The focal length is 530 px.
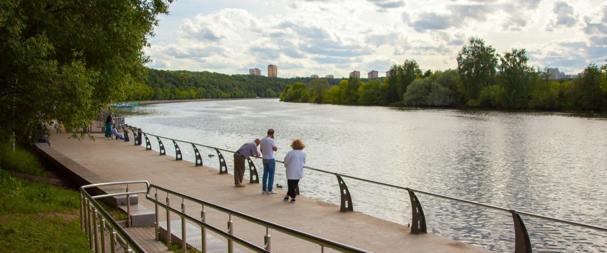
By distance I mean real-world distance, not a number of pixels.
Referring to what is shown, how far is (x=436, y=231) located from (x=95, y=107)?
10.1 m

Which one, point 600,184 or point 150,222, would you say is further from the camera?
point 600,184

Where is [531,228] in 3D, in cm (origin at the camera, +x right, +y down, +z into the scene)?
(629, 282, 1449)

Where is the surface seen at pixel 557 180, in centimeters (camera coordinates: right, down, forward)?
(1149, 245, 2375)

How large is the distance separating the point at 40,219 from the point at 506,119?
69.4 m

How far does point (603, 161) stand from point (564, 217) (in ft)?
51.8

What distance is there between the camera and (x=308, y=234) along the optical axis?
178 inches

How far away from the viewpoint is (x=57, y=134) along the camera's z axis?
33.5 m

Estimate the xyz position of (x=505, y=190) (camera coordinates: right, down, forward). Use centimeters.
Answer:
(829, 260, 2156)

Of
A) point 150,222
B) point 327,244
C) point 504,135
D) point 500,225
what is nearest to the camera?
point 327,244

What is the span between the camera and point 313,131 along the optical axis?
5346cm

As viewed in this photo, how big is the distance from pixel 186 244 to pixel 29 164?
517 inches

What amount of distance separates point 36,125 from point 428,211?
11.3m

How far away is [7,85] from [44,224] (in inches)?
205

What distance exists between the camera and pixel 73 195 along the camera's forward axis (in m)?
13.3

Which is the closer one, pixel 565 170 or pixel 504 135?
pixel 565 170

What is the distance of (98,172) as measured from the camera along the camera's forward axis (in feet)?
61.0

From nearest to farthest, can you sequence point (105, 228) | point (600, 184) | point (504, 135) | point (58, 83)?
point (105, 228), point (58, 83), point (600, 184), point (504, 135)

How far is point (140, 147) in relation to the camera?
94.1 ft

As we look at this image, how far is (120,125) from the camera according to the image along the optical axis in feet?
113

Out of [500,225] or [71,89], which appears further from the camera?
[500,225]

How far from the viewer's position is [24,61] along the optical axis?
12084 mm

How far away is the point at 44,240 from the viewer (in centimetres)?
774
